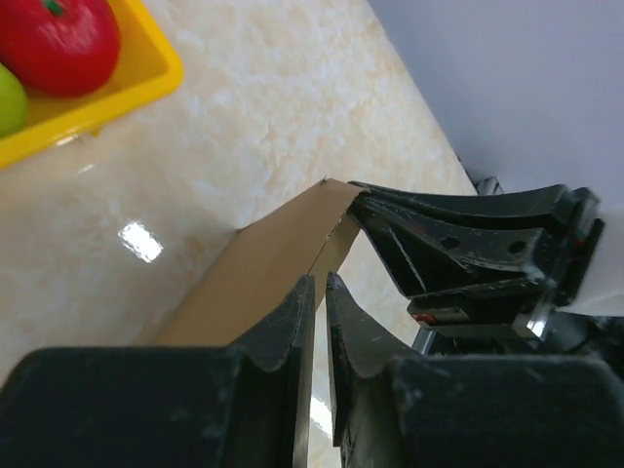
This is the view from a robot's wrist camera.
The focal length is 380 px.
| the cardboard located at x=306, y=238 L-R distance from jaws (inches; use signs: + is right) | -0.3 |
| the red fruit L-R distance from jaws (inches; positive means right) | -5.7 |
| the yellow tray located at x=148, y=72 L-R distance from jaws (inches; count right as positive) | -4.7 |
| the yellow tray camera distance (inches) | 10.3 |
